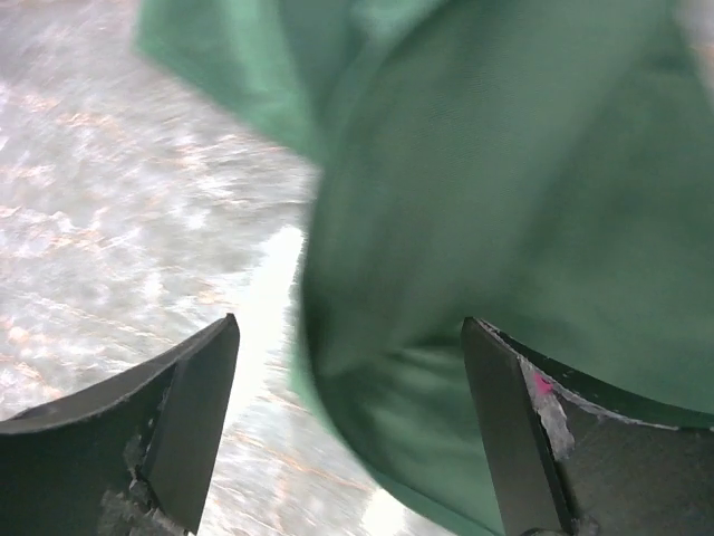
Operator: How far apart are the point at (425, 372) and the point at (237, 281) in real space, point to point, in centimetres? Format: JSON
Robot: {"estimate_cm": 9.8}
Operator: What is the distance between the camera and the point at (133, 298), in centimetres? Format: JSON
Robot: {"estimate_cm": 21.7}
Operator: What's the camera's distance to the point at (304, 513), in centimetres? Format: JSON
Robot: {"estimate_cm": 21.0}
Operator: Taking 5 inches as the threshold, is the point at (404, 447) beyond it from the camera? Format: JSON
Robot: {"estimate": true}
